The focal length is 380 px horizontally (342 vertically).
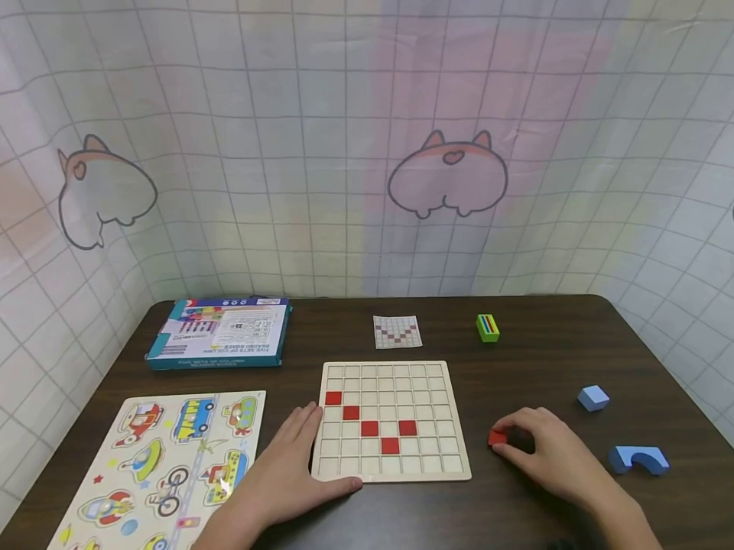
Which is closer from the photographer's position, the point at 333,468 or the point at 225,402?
the point at 333,468

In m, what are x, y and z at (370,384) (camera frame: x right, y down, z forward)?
(0.006, 0.210, 0.657)

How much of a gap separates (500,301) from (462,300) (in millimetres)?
89

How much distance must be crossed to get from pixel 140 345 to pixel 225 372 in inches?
7.15

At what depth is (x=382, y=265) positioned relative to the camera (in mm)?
807

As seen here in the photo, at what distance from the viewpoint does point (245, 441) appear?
0.574 m

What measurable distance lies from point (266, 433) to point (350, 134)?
0.538 m

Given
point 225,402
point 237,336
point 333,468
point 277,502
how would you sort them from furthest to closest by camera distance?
point 237,336 → point 225,402 → point 333,468 → point 277,502

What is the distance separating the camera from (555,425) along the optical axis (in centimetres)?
48.8

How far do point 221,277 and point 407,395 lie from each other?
19.21 inches

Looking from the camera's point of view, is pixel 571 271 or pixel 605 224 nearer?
pixel 605 224

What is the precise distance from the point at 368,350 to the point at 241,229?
36.0 cm

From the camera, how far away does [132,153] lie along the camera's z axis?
0.626m

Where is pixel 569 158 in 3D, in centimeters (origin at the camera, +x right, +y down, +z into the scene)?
(34.9, -22.3, 64.4)

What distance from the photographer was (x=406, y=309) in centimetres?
83.0

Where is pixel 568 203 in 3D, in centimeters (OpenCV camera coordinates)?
(38.4, -15.1, 71.6)

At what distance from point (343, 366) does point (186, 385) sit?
0.885 ft

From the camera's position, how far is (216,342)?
70.4 cm

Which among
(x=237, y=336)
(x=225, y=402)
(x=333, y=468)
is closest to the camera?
(x=333, y=468)

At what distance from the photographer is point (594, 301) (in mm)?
865

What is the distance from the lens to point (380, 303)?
0.849m

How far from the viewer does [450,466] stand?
1.773 ft

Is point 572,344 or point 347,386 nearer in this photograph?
point 347,386
